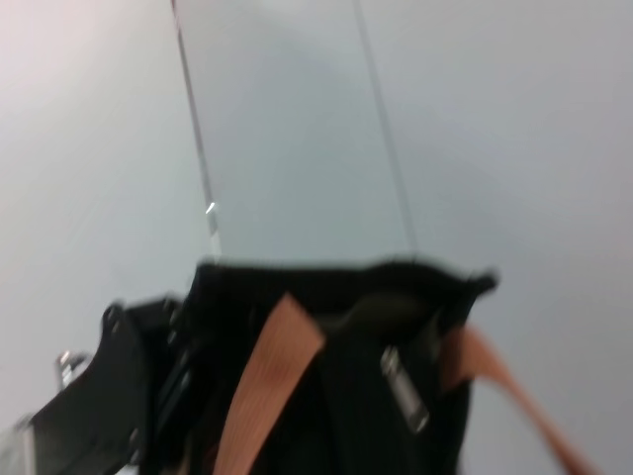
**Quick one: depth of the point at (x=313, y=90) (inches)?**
About 31.0 inches

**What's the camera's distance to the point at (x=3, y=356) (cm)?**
About 75.4 centimetres

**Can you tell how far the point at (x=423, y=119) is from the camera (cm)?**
About 67.7 centimetres

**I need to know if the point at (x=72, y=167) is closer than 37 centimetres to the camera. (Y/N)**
N

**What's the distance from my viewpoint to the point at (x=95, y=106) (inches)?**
About 34.6 inches

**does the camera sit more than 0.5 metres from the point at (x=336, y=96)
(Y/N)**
Y

